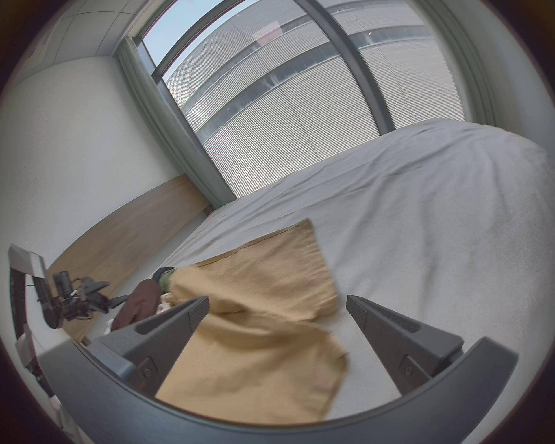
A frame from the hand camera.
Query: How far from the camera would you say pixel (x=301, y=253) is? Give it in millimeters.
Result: approximately 272 millimetres
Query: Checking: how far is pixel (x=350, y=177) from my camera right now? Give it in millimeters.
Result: approximately 447 millimetres
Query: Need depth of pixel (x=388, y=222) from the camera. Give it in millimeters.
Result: approximately 214 millimetres
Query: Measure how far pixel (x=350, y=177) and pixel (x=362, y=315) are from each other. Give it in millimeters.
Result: approximately 464 millimetres
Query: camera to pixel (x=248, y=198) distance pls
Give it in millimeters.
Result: approximately 1055 millimetres
